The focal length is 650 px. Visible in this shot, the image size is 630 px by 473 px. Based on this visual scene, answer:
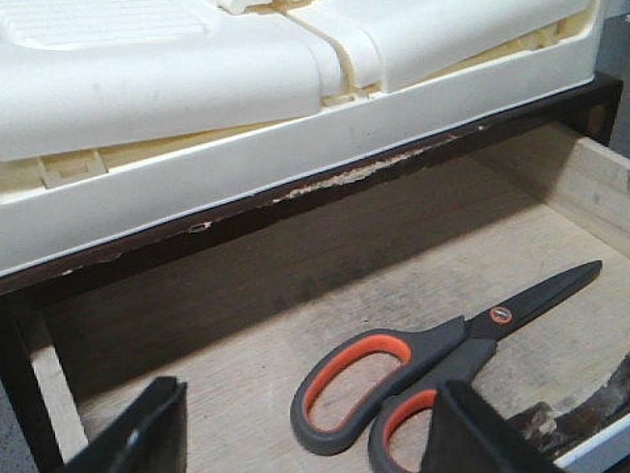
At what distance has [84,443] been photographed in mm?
223

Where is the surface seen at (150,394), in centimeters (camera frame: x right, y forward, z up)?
(-2.6, 10.1, -2.5)

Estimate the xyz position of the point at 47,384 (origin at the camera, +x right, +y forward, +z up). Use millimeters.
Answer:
(-98, 239, -54)

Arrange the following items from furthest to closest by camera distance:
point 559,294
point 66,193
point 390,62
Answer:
point 559,294
point 390,62
point 66,193

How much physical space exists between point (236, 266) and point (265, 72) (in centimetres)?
14.5

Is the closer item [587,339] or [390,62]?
[390,62]

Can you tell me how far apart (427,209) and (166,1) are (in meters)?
0.201

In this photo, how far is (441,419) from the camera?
105 mm

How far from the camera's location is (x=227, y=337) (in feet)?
1.074

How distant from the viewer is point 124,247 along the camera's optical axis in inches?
9.57

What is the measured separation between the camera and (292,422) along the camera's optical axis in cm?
28.6

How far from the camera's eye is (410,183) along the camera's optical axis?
43.7cm

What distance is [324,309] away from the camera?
1.125ft

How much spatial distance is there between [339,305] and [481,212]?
125mm

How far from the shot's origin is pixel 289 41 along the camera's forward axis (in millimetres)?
264

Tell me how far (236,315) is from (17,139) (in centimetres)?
15.9

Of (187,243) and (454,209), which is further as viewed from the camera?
(454,209)

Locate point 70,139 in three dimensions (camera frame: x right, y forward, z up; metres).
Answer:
(-0.083, 0.219, 0.033)

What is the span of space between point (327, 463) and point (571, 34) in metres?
0.247

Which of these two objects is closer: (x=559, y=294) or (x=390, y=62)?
(x=390, y=62)

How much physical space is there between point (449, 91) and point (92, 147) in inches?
6.54

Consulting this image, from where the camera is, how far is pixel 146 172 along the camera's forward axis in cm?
24.0

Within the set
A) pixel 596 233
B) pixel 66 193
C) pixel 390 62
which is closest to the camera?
pixel 66 193
